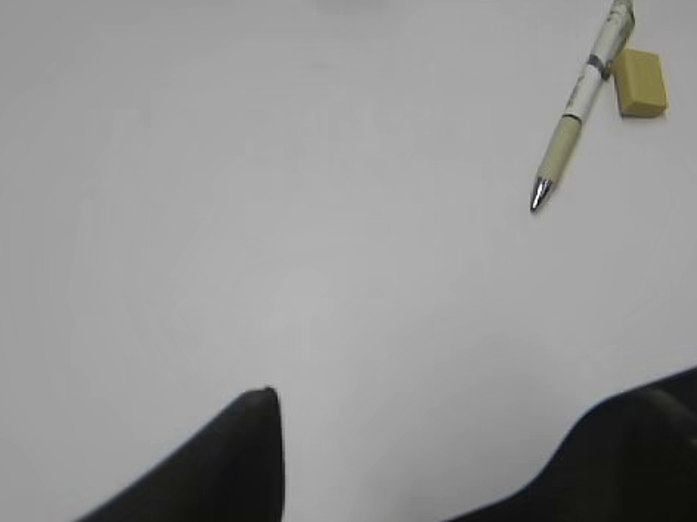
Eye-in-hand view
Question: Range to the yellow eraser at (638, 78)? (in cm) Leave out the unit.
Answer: 36.7

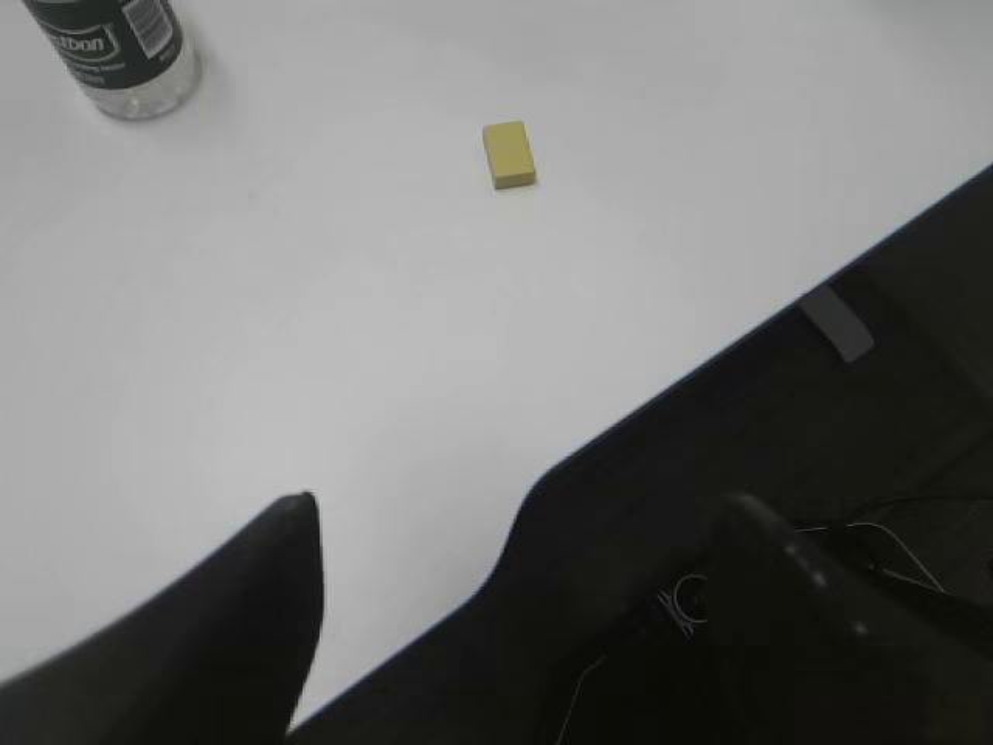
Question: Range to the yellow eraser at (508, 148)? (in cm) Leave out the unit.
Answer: 37.8

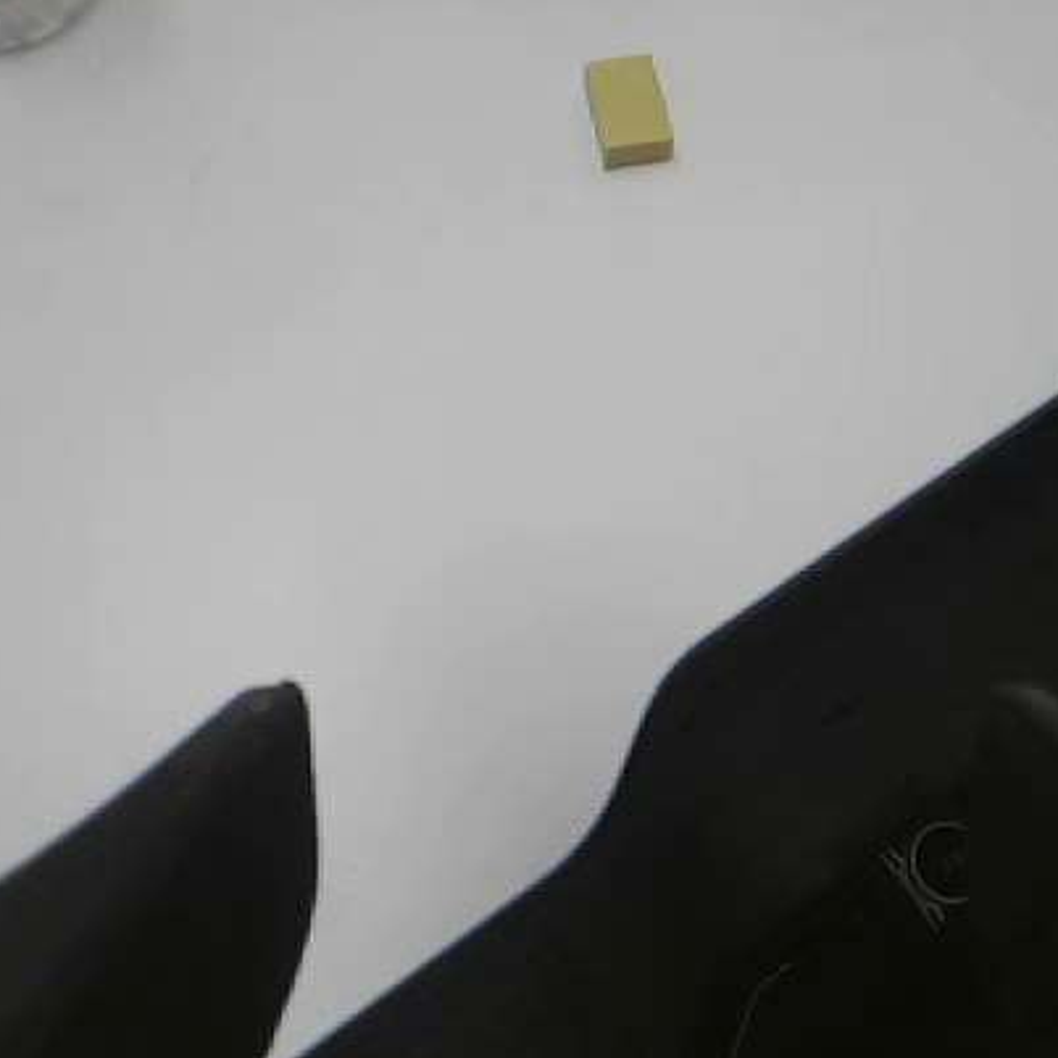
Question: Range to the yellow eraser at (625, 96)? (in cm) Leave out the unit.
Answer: 37.9

